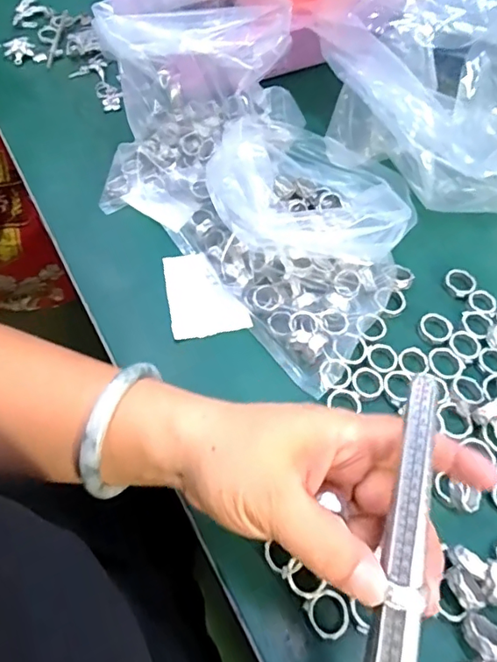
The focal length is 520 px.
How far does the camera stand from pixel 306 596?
295 millimetres

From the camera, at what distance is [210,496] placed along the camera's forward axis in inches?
9.42

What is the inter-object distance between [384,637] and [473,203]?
333 millimetres

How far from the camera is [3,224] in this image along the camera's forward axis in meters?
0.971

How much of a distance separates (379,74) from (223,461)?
0.331 meters

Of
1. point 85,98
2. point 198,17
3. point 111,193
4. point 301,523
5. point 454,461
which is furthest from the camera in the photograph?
point 85,98

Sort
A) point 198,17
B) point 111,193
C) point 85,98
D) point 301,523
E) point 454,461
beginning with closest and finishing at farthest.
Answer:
point 301,523, point 454,461, point 198,17, point 111,193, point 85,98

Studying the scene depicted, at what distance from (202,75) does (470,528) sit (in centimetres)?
39.1

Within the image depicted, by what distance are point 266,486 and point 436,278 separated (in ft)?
0.828

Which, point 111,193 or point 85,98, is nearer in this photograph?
point 111,193

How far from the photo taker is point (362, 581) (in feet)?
0.730

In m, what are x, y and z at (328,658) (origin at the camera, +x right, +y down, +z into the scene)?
(0.039, 0.156, 0.292)

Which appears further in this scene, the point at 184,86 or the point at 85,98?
the point at 85,98

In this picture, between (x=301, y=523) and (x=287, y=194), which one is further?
(x=287, y=194)

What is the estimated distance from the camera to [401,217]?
340mm

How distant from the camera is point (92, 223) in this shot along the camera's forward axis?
416mm

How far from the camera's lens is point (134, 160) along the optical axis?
42.9cm

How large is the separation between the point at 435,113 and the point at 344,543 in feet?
1.028

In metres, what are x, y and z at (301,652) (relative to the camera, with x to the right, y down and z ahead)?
(0.026, 0.156, 0.297)

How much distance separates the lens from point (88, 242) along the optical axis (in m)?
0.407

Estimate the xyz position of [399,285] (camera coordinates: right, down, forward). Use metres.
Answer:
(0.112, -0.037, 0.391)

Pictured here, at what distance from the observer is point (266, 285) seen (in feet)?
1.230

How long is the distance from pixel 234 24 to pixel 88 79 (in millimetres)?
230
